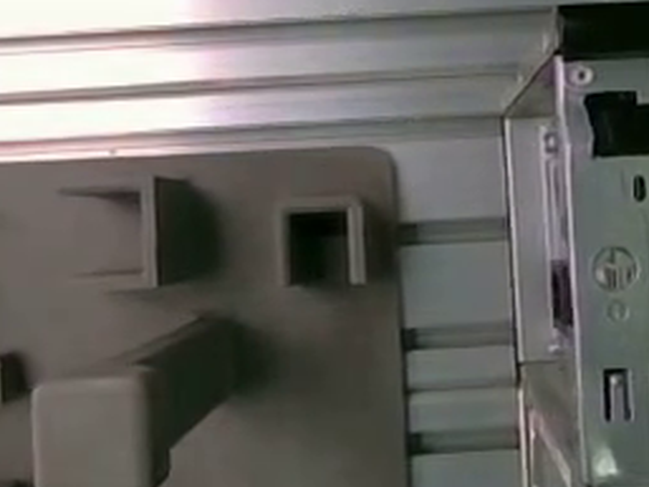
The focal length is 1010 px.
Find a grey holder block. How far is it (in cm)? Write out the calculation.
Location: (107, 425)
Opposite edges: (112, 362), (163, 480)
Size in the image = sqrt((163 - 112)^2 + (480 - 362)^2) = 129 px
Real size ≈ 3.1 cm
Depth = focal length * real size / size in the image = 1010 * 3.1 / 129 = 24.3 cm
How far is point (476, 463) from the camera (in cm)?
38.0
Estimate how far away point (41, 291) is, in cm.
37.1
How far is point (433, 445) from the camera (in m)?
0.382
